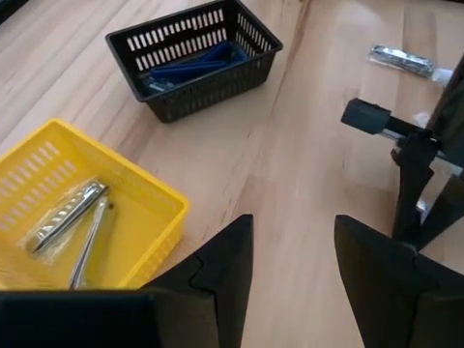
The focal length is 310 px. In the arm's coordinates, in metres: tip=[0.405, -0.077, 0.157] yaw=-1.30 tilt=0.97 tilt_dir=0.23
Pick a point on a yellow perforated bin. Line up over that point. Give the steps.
Yellow perforated bin: at (6, 198)
Where the gripper would land: (270, 321)
Error right in the picture ≈ -0.216 m
Error up in the picture ≈ 0.084 m
Picture right, in the arm's axes = (cos(yaw), sin(yaw)) = (cos(-1.30), sin(-1.30)) = (0.267, -0.964)
Picture up, in the arm's axes = (-sin(yaw), cos(yaw)) = (0.964, 0.267)
Move = error right · picture right + error up · picture up = -0.216 · (0.267, -0.964) + 0.084 · (0.964, 0.267) = (0.023, 0.231) m
New position = tip + move = (0.405, -0.077) + (0.023, 0.231) = (0.428, 0.154) m
Length of the move = √(0.023² + 0.231²) = 0.232 m
Lined up to begin with (within 0.02 m)? 0.232 ≥ 0.02, so no
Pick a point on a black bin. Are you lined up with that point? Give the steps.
Black bin: at (169, 40)
Where the gripper would land: (270, 321)
Error right in the picture ≈ -0.117 m
Error up in the picture ≈ 0.288 m
Picture right, in the arm's axes = (cos(yaw), sin(yaw)) = (cos(-1.30), sin(-1.30)) = (0.267, -0.964)
Picture up, in the arm's axes = (-sin(yaw), cos(yaw)) = (0.964, 0.267)
Move = error right · picture right + error up · picture up = -0.117 · (0.267, -0.964) + 0.288 · (0.964, 0.267) = (0.246, 0.190) m
New position = tip + move = (0.405, -0.077) + (0.246, 0.190) = (0.651, 0.113) m
Length of the move = √(0.246² + 0.190²) = 0.311 m
Lined up (within 0.02 m)? 0.311 ≥ 0.02, so no
